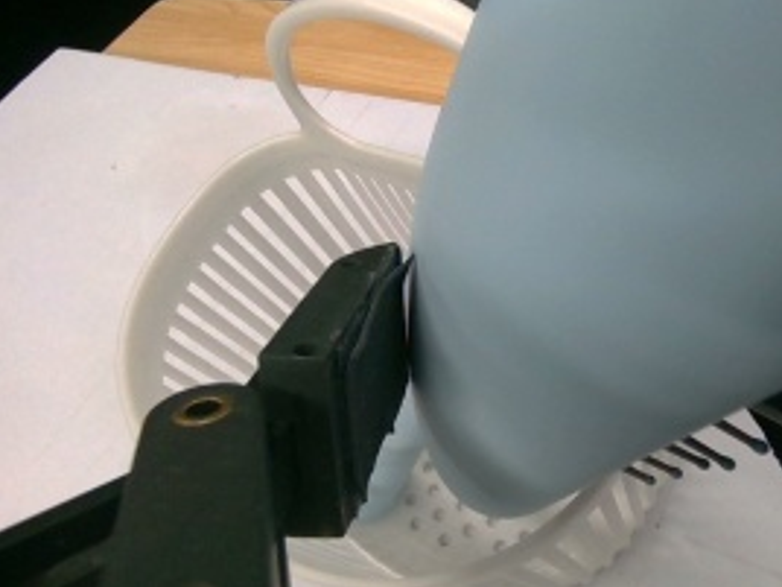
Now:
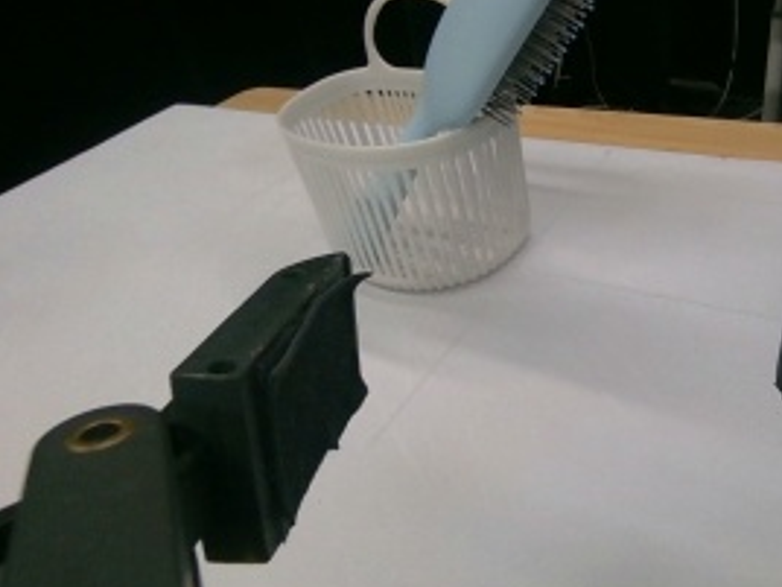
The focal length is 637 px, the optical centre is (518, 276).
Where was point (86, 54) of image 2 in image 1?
out of view
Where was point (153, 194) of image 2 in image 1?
[30, 259]
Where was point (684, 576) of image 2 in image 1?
out of view
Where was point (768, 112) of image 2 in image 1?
out of view
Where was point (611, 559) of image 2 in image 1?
out of view
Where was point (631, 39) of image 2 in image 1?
out of view
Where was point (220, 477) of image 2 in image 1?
on the gripper
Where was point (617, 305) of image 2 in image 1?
out of view
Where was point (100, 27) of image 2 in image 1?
out of view
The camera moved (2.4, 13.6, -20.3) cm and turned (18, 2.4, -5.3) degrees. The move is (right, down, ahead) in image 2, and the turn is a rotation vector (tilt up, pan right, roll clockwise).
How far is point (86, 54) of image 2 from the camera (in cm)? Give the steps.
Same point in image 1: out of view, so can't triangulate
Estimated depth ≈ 121.6 cm
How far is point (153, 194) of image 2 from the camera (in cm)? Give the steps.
Same point in image 1: (30, 259)
Lens distortion: small
With the camera's turn undone = (30, 259) rotated by (-18, -2.4, 5.3) degrees = (-36, 416)
Shift in y = 416 − 194 = 222 px
Pixels from centre = 416 − 276 = 140 px
Depth = (focal length × move down − pixels from centre × move ahead) ÷ shift = (637 × 13.6 − 140 × (-20.3)) ÷ 222 = (8663.2 − (-2842)) ÷ 222 = 11505.2 ÷ 222 = 51.8 cm
